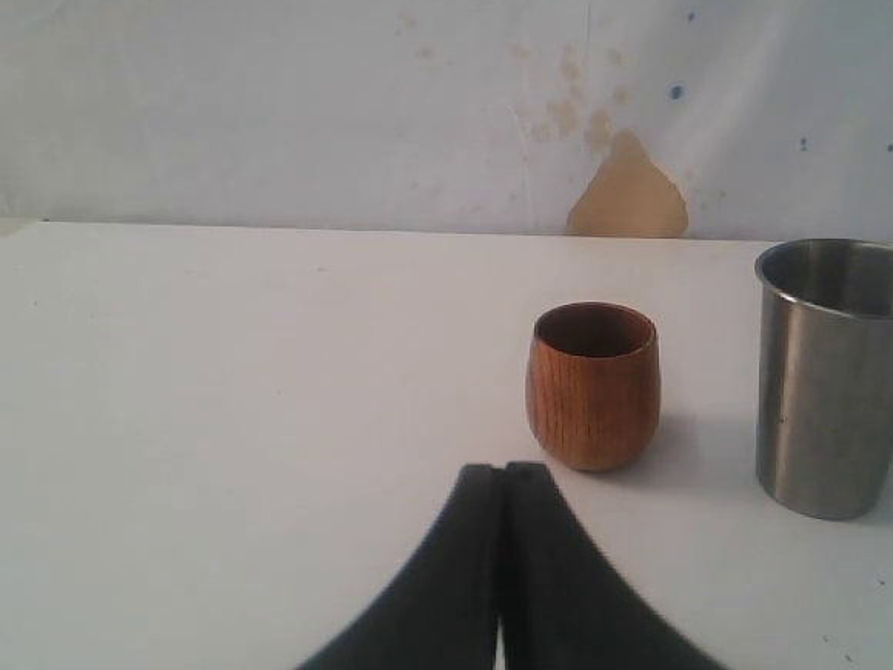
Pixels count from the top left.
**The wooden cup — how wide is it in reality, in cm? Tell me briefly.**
I'd say 7.2cm.

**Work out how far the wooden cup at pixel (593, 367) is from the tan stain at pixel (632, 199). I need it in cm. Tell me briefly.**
Looks like 32.7cm.

